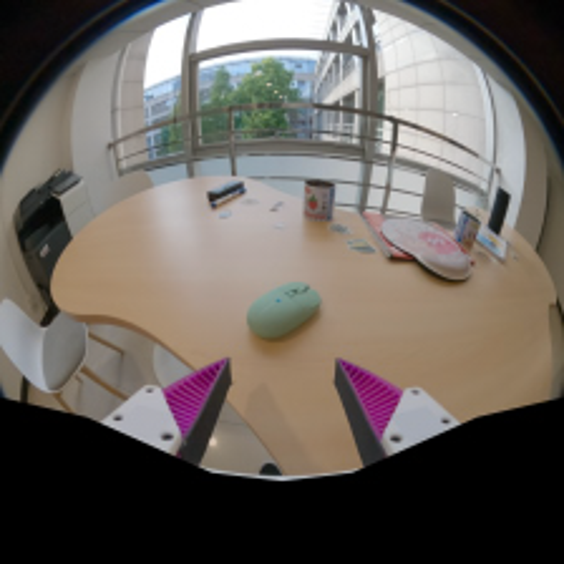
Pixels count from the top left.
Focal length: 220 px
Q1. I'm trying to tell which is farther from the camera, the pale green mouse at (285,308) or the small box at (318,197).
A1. the small box

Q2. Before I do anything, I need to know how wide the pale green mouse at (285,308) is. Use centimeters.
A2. 5.1 centimeters

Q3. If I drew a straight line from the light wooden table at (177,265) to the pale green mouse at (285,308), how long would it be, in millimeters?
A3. 232 millimeters

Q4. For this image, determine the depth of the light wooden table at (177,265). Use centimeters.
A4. 36.7 centimeters

